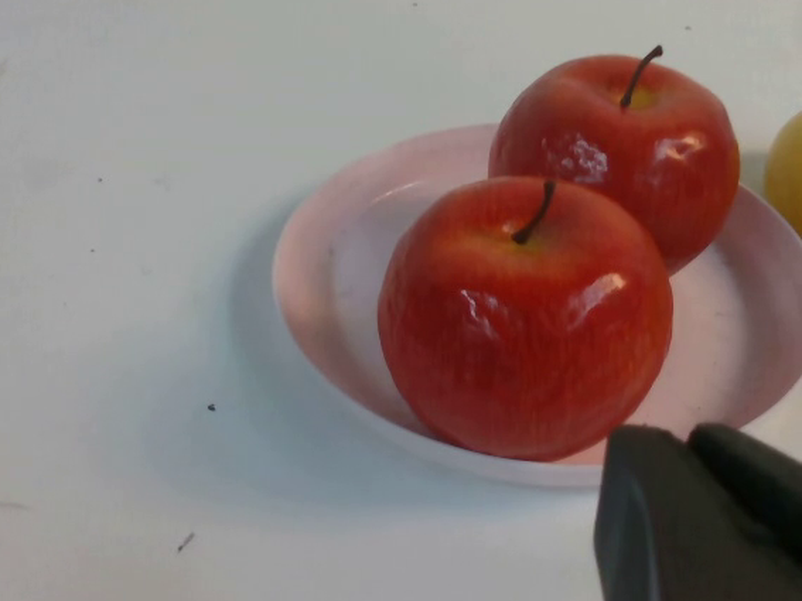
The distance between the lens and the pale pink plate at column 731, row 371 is 28.8 centimetres.
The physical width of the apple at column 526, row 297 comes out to 7.9 centimetres.
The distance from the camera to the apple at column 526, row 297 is 21.3 centimetres.
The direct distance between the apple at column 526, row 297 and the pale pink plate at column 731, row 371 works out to 11.4 centimetres.
